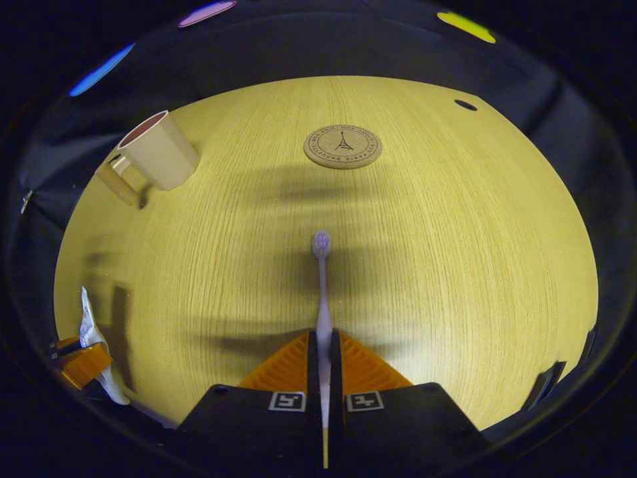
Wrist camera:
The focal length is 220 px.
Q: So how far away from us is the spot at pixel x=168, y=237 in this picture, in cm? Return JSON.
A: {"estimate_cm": 20.4}
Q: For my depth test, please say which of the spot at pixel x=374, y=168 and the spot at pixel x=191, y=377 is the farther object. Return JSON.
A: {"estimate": "spot at pixel x=374, y=168"}
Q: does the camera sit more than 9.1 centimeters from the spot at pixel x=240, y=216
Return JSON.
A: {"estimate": true}
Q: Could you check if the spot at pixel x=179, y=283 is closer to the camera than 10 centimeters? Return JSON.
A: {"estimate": false}
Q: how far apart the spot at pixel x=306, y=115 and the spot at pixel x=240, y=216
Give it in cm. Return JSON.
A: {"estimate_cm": 21.2}
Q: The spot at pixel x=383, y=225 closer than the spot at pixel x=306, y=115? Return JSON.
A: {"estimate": true}
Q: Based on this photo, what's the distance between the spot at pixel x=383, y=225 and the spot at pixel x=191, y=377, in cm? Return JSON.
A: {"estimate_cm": 24.8}
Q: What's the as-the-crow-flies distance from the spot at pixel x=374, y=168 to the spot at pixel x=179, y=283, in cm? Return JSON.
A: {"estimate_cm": 24.6}
